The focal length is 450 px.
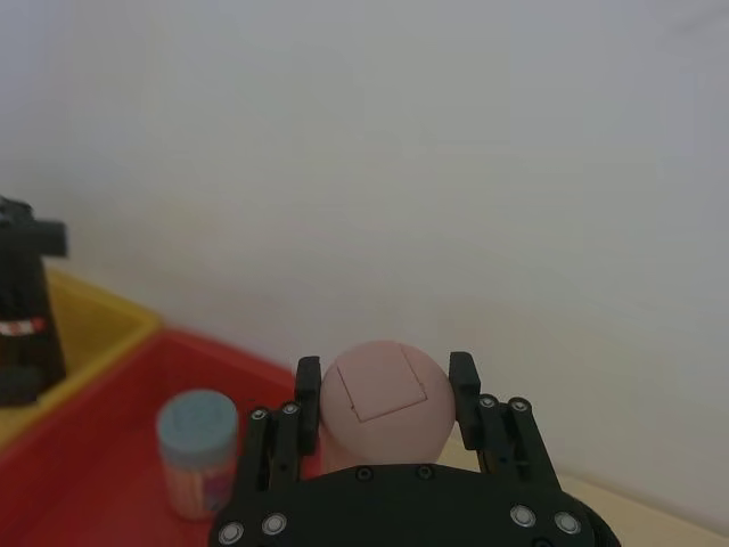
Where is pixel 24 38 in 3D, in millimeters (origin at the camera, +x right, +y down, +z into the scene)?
(-239, -165, 311)

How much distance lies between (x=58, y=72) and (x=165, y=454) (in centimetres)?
27.4

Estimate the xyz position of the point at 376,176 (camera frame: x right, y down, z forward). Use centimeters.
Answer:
(0.6, -5.6, 25.9)

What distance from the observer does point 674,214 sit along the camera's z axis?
0.210 m

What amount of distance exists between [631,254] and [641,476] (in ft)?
0.521

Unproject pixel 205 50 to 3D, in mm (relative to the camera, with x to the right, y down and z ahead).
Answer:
(-96, -133, 266)

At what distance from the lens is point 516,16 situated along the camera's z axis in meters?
0.201

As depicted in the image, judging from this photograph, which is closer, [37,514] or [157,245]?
[37,514]

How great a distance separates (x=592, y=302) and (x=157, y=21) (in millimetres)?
302

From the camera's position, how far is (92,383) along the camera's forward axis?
30.9cm

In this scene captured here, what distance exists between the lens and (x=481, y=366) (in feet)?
0.941

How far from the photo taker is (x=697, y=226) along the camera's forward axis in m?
0.209

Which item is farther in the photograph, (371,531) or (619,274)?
(619,274)

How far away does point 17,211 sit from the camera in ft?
0.998

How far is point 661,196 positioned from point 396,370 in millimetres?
156

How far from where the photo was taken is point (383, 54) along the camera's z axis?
228 millimetres

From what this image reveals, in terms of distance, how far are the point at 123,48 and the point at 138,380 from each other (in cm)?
23.7

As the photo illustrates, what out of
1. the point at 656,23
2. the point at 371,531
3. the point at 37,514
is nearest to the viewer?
the point at 371,531

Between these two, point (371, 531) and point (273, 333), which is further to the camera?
point (273, 333)

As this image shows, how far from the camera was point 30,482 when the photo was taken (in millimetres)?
275

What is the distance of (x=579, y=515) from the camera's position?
0.098 m

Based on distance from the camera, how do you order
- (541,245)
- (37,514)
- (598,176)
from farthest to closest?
(37,514) > (541,245) > (598,176)

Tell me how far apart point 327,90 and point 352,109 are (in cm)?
1.8
